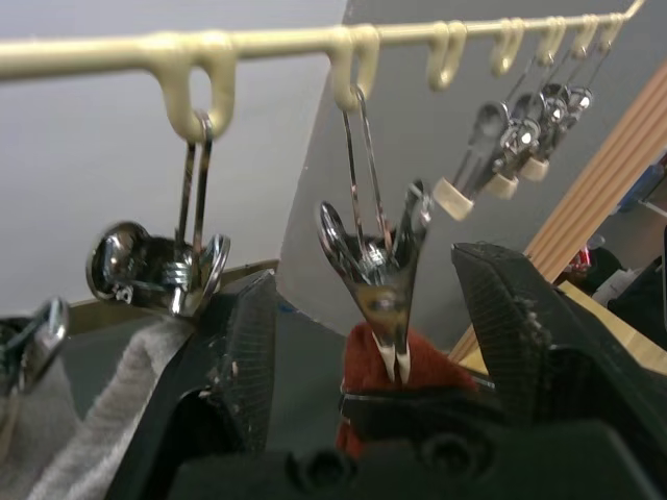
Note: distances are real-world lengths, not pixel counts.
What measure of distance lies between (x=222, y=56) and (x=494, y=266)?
2.78 inches

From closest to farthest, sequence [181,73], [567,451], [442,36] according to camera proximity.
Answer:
[567,451]
[181,73]
[442,36]

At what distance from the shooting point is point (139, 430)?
0.207 ft

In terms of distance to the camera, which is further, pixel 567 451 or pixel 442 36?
pixel 442 36

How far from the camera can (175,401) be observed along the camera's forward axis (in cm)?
6.4

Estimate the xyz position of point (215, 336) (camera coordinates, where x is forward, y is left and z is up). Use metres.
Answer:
(0.074, 0.022, -0.016)

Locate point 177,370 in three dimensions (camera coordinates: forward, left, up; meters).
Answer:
(0.070, 0.028, -0.021)

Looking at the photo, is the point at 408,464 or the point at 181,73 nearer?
the point at 408,464

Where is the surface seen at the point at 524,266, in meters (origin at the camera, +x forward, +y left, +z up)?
(0.083, -0.037, -0.004)

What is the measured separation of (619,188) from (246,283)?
434mm

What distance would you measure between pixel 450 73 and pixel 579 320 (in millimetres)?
103

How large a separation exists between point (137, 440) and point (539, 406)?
0.064 metres

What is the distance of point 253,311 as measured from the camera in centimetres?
8.5

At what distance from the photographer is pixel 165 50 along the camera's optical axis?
0.077 meters

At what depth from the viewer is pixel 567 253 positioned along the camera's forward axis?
44.7 centimetres

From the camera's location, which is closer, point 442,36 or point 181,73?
point 181,73

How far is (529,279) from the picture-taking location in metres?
0.078

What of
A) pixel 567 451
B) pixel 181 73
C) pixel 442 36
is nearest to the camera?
pixel 567 451

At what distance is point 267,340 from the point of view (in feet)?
0.298

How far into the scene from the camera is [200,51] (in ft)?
0.269

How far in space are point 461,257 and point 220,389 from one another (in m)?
0.065

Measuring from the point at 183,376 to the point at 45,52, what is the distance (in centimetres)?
5.7

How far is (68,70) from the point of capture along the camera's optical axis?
68 mm
